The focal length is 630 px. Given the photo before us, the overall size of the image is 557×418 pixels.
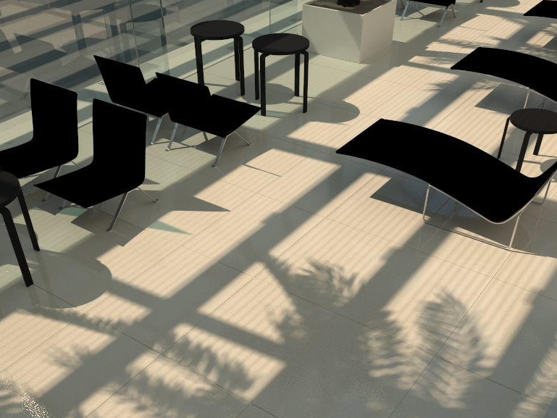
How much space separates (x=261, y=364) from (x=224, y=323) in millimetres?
530

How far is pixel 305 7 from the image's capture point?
9.75 metres

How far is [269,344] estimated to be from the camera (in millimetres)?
4600

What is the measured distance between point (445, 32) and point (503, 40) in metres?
0.91

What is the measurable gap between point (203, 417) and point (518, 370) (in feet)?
7.32

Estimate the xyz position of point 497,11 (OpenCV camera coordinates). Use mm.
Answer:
(3756, -3319, 11706)

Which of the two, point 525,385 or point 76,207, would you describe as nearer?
point 525,385

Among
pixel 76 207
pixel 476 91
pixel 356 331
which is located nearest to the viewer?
pixel 356 331

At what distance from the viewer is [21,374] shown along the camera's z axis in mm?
4334

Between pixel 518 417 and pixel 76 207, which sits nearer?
pixel 518 417

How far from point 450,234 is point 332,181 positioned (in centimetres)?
141

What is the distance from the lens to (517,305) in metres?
4.98

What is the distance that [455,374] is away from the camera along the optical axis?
434 centimetres

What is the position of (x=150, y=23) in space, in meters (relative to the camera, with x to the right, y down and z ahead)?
(-1.52, -2.16, 7.96)

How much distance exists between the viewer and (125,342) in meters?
4.62

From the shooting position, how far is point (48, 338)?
466 cm

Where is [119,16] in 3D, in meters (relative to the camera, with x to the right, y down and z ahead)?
(-1.88, -2.23, 7.93)

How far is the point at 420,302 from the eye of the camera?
197 inches

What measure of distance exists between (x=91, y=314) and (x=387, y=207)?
299cm

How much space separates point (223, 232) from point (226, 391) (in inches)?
78.3

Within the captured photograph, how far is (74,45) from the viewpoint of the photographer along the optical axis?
7488mm

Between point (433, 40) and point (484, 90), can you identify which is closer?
point (484, 90)

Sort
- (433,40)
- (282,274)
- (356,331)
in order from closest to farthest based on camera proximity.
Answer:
(356,331)
(282,274)
(433,40)
